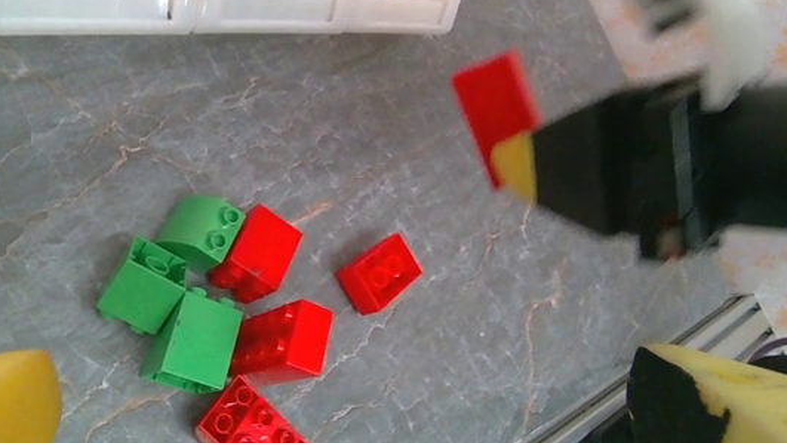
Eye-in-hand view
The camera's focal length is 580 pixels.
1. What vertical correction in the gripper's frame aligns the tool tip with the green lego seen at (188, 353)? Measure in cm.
Shift 12.5 cm down.
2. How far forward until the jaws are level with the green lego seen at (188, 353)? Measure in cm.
13.3 cm more.
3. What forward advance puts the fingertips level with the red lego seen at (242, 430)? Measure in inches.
About 5.0 in along the axis.
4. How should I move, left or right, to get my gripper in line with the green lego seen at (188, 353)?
Should be left.
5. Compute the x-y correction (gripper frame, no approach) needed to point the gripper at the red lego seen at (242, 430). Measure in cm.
Move the gripper 4.7 cm to the left and 16.8 cm down.
